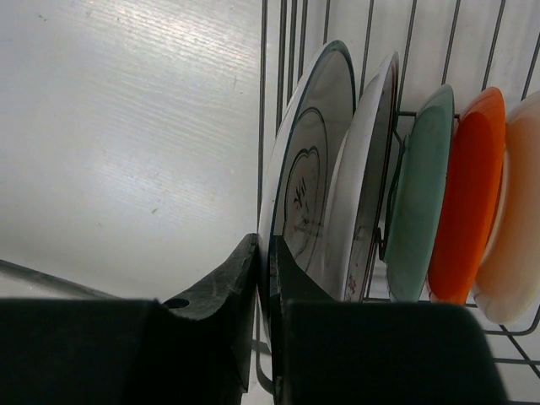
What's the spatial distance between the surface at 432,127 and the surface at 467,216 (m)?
0.048 meters
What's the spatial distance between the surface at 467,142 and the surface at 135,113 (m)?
0.249 meters
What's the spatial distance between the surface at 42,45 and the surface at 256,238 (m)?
0.263 meters
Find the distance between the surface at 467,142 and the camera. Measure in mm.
174 millimeters
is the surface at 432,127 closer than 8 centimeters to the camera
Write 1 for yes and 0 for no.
0
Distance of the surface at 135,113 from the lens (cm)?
28.0 centimeters
